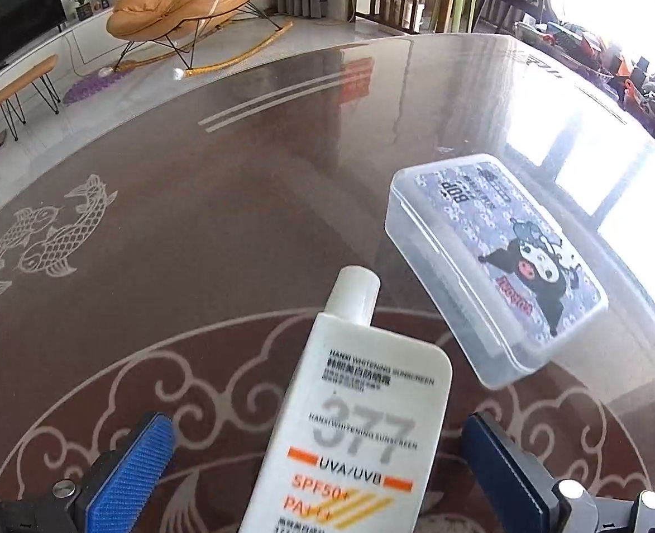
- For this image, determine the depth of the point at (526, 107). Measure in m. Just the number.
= 0.266
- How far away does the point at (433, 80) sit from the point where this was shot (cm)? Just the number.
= 27.0
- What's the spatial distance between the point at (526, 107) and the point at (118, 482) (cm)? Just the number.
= 38.3
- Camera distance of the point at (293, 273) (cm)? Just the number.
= 14.9
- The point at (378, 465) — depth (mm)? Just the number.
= 91
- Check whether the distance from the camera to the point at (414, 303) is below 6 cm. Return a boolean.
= false
